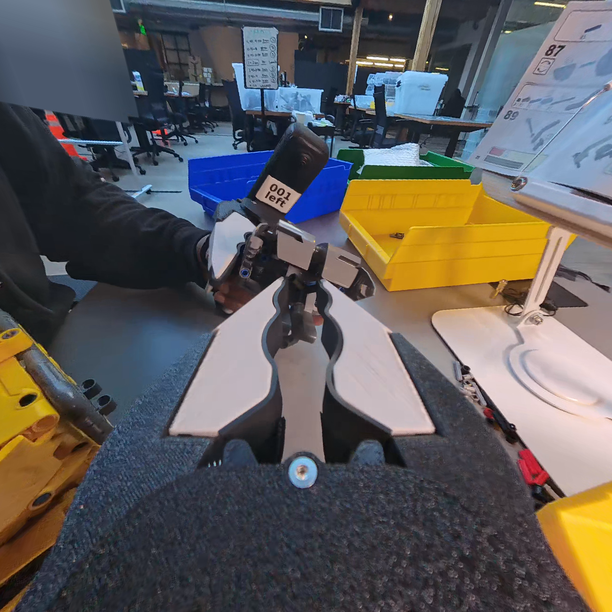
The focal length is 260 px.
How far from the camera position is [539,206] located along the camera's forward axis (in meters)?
0.209

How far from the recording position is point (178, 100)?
4.465m

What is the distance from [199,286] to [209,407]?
32.1 cm

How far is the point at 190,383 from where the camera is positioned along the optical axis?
7.5 cm

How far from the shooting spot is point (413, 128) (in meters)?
3.096

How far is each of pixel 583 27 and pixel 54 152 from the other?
1.718 ft

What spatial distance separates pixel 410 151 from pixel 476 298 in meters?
0.486

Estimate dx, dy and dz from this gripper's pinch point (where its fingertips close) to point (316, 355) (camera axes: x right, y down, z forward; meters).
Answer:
(0.011, 0.068, 0.122)

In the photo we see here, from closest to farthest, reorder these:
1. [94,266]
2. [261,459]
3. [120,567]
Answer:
[120,567], [261,459], [94,266]

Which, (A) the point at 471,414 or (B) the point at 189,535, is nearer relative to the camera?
(B) the point at 189,535

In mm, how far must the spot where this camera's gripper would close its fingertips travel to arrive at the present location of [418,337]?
206

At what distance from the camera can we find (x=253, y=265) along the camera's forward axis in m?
0.164

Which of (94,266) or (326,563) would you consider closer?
(326,563)

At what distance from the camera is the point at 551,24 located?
3561 millimetres

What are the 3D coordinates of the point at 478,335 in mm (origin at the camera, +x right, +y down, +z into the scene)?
(205, 35, 306)

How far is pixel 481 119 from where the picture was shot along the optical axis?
470.2 centimetres

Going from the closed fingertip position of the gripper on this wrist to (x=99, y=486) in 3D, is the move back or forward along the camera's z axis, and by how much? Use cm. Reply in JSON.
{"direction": "back", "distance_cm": 10.0}

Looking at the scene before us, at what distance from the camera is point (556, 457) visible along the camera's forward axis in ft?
0.662

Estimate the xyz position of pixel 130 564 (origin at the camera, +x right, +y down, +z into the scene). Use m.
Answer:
(-0.028, 0.041, 0.040)

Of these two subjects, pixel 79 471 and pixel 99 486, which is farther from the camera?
pixel 79 471

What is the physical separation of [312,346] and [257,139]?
11.085 ft

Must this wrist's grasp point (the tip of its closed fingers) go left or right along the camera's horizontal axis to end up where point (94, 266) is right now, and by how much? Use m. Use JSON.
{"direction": "left", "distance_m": 0.274}

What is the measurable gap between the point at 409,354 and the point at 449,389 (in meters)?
0.015

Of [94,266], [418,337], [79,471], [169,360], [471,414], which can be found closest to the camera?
[471,414]

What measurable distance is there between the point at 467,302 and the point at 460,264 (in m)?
0.055

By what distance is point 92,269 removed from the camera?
33.6cm

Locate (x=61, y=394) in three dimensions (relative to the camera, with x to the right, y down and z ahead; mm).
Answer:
(-96, 35, 101)
